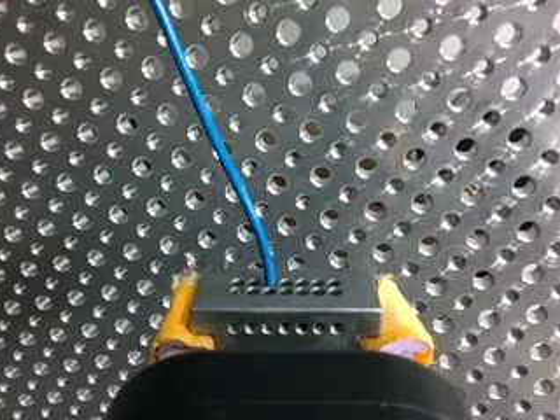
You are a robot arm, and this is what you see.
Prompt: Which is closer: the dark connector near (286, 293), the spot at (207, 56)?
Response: the dark connector near (286, 293)

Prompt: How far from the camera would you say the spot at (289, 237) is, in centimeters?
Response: 24.3 cm

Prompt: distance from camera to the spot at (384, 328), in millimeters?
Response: 113 mm

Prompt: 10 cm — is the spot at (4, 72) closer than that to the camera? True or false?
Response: false

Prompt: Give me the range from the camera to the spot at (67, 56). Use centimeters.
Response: 23.1 cm

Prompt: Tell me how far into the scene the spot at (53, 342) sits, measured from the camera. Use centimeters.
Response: 28.8 cm

